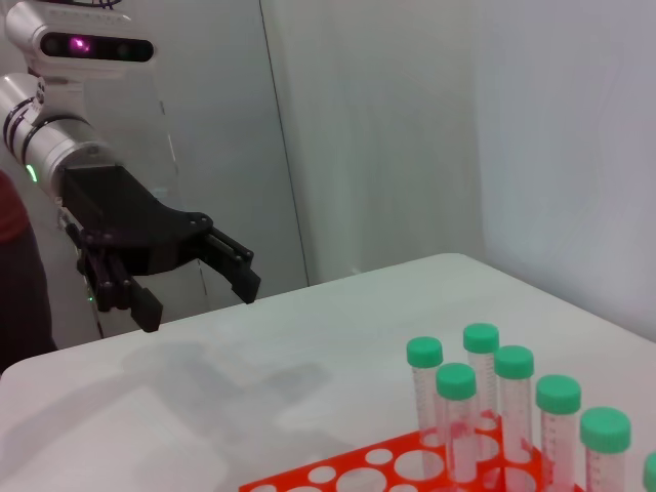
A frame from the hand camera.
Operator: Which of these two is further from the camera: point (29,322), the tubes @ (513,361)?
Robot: That's point (29,322).
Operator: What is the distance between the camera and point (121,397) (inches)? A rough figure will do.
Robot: 24 inches.
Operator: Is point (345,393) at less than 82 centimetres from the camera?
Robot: Yes
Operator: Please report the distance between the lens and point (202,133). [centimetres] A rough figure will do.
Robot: Point (202,133) sits about 147 centimetres away.
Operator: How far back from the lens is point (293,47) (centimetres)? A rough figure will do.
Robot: Somewhere near 136 centimetres.
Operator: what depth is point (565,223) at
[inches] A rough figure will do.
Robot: 29 inches.
